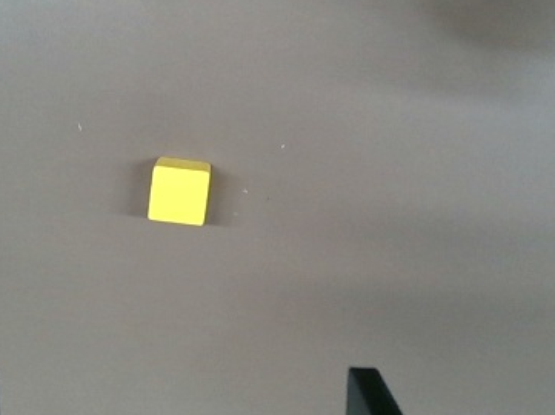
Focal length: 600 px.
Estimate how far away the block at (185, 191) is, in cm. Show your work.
Actual size ≈ 5.2 cm
Endpoints: (150, 188), (210, 194)
Size in pixels = sqrt((210 - 150)^2 + (194 - 188)^2) = 60 px
Depth = focal length * actual size / size in pixels = 600 * 5.2 / 60 = 52.0 cm
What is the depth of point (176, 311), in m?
0.592
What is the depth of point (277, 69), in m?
0.548
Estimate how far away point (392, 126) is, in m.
0.558
